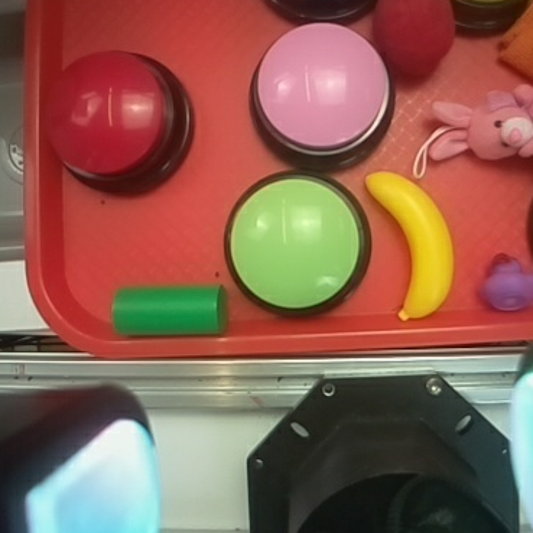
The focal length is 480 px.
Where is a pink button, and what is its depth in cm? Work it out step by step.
Location: (321, 88)
Edges: (261, 60), (386, 123)
Size in pixels = √((386 - 261)² + (123 - 60)²) = 140 px
Real size ≈ 8.0 cm
Distance = focal length · real size / size in pixels = 480 · 8.0 / 140 = 27.4 cm
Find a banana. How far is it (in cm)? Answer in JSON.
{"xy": [421, 237], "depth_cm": 27.7}
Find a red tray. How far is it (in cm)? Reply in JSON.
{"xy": [191, 22], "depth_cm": 30.2}
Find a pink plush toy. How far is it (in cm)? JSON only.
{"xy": [516, 124], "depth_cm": 26.3}
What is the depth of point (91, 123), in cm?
26.7
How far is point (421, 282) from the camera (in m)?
0.279
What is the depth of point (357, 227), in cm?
27.1
